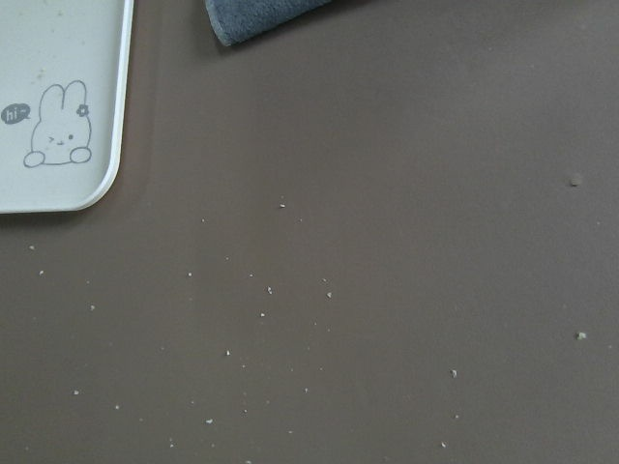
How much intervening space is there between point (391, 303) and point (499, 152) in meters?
0.100

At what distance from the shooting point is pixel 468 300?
0.233 m

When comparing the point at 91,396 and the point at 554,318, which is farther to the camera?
the point at 91,396

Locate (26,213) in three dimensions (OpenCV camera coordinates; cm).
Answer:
(-20.6, -1.3, 32.3)

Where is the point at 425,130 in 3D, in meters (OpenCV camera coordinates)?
(0.065, -0.056, 0.252)

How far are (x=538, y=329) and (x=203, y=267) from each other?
0.190m

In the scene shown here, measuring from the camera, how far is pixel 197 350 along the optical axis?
271mm

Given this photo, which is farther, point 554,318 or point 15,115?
point 15,115

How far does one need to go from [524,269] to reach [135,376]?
236 mm

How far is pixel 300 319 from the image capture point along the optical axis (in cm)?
25.6

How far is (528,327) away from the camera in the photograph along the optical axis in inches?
8.78

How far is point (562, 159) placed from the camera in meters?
0.231

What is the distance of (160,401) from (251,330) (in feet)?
0.242

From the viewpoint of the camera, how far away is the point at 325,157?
0.267 meters

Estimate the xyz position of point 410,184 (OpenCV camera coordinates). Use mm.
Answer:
(56, -26, 250)

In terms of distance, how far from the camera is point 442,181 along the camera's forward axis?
0.246 metres

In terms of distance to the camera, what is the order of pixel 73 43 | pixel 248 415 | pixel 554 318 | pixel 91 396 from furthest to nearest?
pixel 73 43 > pixel 91 396 > pixel 248 415 > pixel 554 318

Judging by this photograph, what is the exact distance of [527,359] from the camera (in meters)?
0.221

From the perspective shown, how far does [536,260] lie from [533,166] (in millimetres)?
49

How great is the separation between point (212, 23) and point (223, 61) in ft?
0.077

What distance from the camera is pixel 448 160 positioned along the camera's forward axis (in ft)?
0.809

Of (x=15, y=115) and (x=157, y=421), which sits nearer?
(x=157, y=421)

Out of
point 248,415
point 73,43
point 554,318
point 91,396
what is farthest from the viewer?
point 73,43
